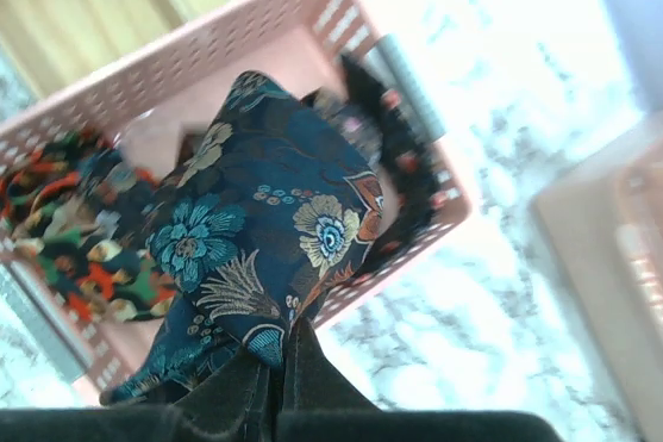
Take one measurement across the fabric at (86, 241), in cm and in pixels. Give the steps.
Real size: about 12.6 cm
Opposite edges: (66, 137), (101, 320)
Size in pixels = sqrt((101 - 66)^2 + (320 - 137)^2) = 186 px
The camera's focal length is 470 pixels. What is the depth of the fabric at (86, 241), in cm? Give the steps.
Distance = focal length * real size / size in pixels = 470 * 12.6 / 186 = 31.8 cm
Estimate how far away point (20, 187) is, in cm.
30.1
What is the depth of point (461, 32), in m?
0.424
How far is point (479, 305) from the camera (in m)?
0.438
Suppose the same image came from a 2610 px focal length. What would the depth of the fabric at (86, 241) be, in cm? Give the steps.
Distance = focal length * real size / size in pixels = 2610 * 12.6 / 186 = 176.8 cm
